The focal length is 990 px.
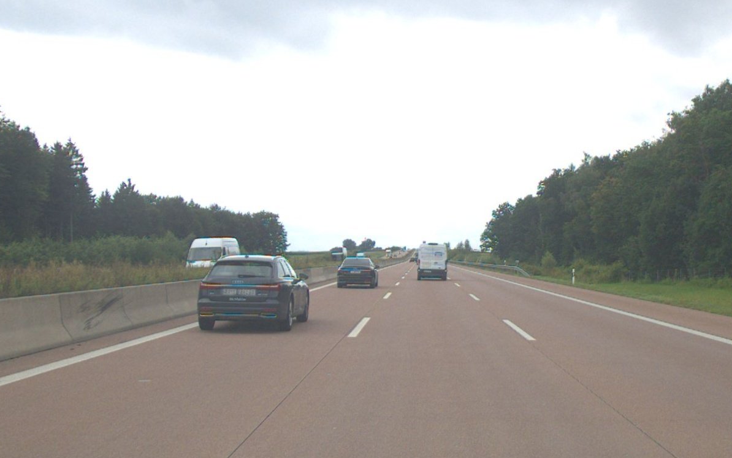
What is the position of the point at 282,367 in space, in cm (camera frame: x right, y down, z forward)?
(-115, 185, 1395)

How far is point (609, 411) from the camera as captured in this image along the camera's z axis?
9959 millimetres

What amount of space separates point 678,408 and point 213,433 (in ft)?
15.7

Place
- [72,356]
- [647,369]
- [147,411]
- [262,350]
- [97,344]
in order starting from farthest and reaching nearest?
[97,344] > [262,350] > [72,356] > [647,369] > [147,411]

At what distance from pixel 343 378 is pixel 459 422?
357cm

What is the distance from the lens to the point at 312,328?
21.4 metres

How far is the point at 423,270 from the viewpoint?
64.8m

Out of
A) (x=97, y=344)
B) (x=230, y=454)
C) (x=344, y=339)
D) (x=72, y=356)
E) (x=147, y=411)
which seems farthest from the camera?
(x=344, y=339)

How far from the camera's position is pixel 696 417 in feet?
31.6

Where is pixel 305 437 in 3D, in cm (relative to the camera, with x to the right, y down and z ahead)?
(-52, 170, 852)

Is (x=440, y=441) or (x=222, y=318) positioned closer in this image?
(x=440, y=441)

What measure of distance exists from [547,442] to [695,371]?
243 inches

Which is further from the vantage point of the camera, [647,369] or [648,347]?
[648,347]

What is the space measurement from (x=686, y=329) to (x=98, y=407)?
50.3 ft

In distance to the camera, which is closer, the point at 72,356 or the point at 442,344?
the point at 72,356

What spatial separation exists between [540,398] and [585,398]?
0.51 metres

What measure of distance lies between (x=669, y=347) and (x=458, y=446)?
1047cm

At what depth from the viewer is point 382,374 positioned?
43.1 feet

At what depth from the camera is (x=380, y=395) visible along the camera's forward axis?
11107 millimetres

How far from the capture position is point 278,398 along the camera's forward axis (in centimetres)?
1091

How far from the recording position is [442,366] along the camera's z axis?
46.1 ft

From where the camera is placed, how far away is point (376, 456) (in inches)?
306

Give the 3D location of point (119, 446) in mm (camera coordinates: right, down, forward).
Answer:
(-1966, 1658, 8056)
